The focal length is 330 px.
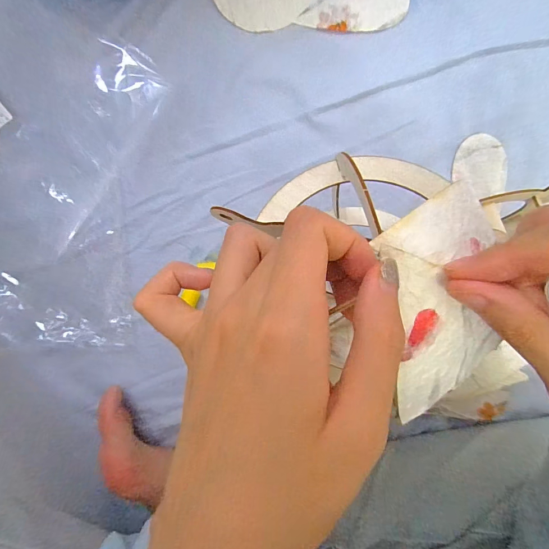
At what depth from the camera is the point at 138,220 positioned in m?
0.350

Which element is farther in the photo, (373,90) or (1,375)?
(1,375)

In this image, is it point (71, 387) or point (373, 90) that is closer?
point (373, 90)

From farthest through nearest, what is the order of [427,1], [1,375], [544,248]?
[1,375] > [427,1] > [544,248]

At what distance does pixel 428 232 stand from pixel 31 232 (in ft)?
1.245

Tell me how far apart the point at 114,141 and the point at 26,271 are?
0.164m

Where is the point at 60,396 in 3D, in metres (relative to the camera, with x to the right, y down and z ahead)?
(-0.227, 0.127, 0.364)

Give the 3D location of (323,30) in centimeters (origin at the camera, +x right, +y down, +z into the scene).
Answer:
(5.0, -25.3, 32.4)

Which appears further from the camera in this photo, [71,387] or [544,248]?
[71,387]

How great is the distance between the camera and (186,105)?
333 millimetres

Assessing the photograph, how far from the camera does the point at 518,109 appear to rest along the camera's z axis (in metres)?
0.324

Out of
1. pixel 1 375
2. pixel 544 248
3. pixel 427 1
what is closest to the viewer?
pixel 544 248

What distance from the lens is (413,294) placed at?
144mm

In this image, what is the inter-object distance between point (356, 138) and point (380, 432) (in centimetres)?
29.0

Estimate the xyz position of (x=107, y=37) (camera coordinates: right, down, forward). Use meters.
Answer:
(-0.168, -0.240, 0.319)

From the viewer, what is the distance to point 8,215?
346 millimetres

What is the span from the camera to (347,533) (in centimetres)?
34.3

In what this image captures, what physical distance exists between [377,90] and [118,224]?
0.302 m

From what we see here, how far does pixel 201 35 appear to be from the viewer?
325 mm

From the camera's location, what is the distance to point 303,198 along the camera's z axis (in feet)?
0.684

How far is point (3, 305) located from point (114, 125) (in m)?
0.216

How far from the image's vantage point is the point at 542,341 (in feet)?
0.426

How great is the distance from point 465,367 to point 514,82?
1.049 ft
